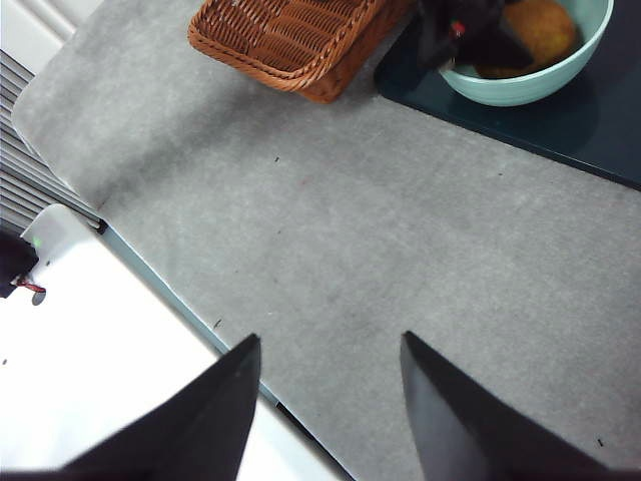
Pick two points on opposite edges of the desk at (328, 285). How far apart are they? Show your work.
Physical size ~ 25.4 cm
Opposite edges: (277, 396), (410, 109)
Size in the image = sqrt((410 - 277)**2 + (396 - 109)**2) = 316 px
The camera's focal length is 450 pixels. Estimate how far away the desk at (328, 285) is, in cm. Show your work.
Distance = focal length * physical size / size in the image = 450 * 25.4 / 316 = 36.2 cm
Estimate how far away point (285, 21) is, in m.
0.485
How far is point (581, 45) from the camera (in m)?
0.316
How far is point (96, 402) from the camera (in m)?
0.385
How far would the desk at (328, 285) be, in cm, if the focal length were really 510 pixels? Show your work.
Distance = focal length * physical size / size in the image = 510 * 25.4 / 316 = 41.0 cm
